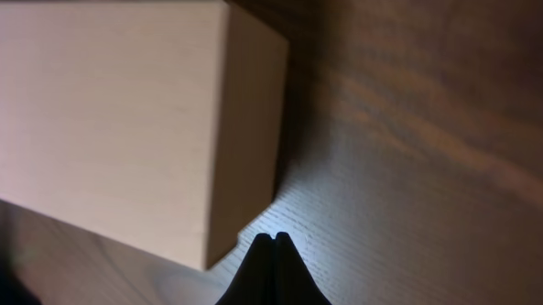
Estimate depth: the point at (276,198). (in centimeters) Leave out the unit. 24.8
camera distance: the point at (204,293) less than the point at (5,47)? No
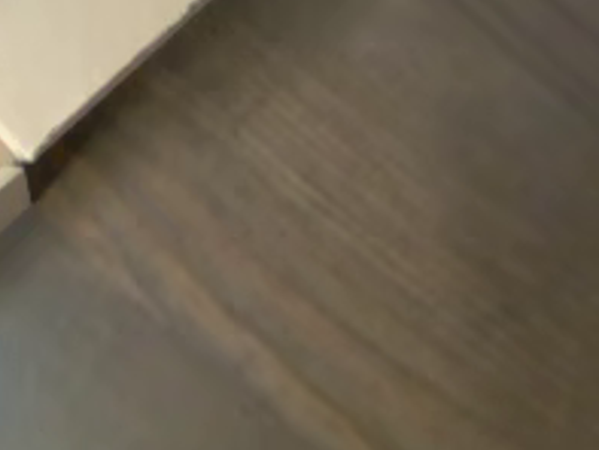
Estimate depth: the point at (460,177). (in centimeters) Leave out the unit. 47.1
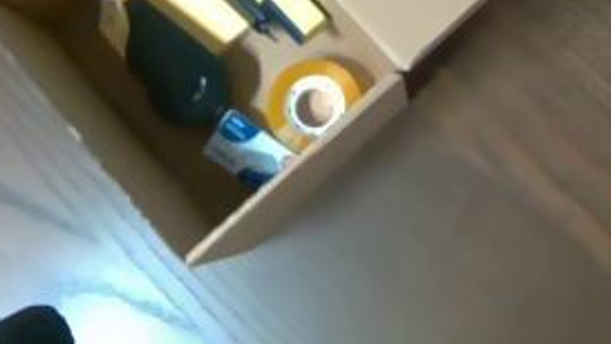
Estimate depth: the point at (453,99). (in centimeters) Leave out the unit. 42.9
